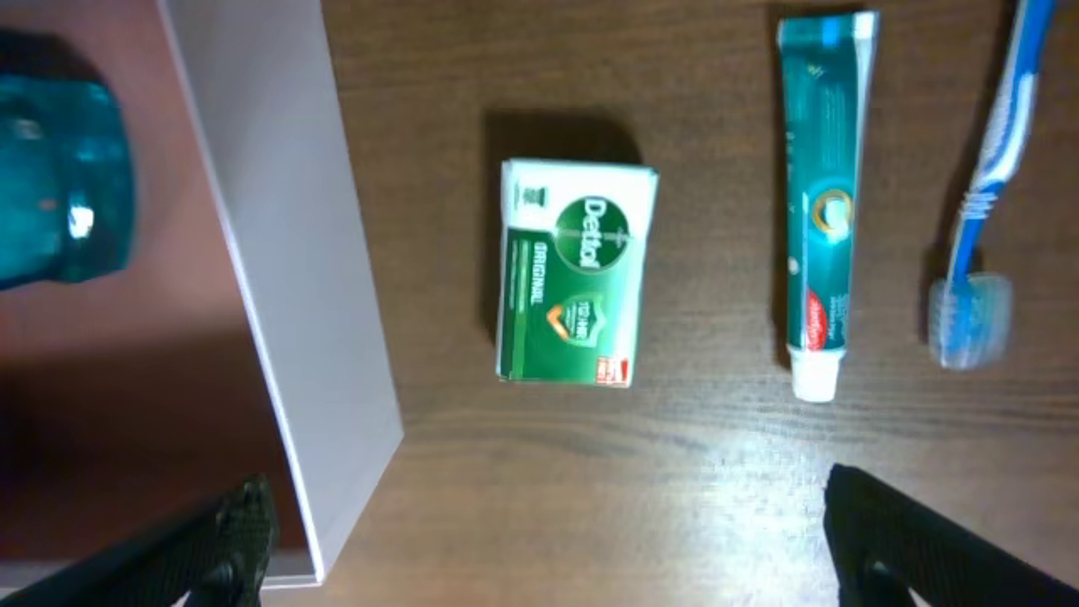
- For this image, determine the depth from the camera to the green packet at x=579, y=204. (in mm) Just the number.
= 198
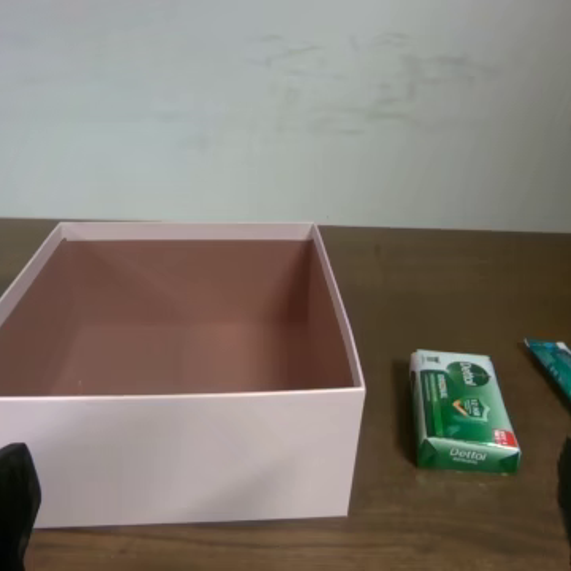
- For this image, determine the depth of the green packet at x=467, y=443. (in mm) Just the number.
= 295
